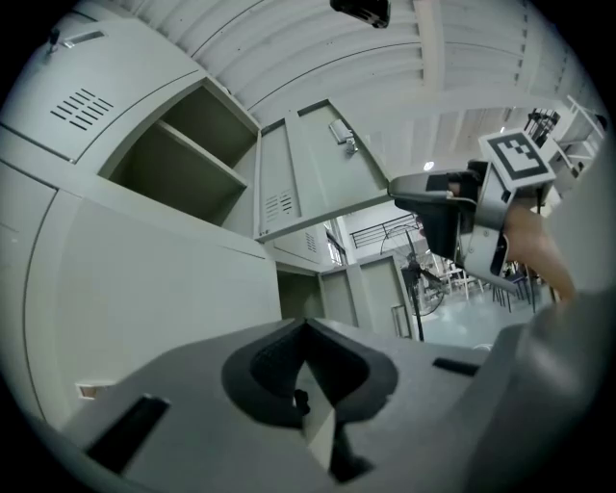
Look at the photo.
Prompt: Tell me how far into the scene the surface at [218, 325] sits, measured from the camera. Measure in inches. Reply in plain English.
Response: Estimated at 5.6 in.

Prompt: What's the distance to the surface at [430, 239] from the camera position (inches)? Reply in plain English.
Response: About 6.3 in.

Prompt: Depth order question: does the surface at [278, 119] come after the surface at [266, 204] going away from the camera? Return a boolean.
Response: True

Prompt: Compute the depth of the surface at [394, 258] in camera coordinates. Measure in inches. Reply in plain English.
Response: It's 15.0 in away.

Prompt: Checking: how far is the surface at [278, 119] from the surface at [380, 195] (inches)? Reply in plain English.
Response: Roughly 16.9 in in a straight line.

